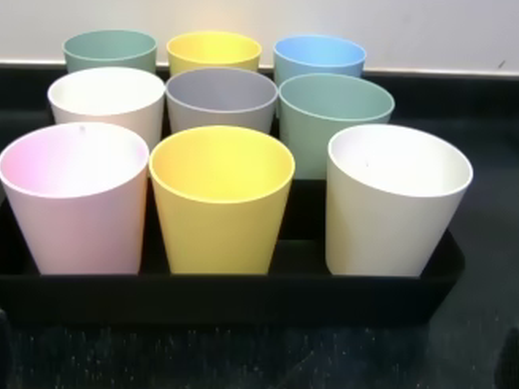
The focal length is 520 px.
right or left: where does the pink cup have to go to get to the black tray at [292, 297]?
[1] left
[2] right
2
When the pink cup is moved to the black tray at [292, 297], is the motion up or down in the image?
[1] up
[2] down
2
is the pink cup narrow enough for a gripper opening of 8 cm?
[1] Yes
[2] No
1
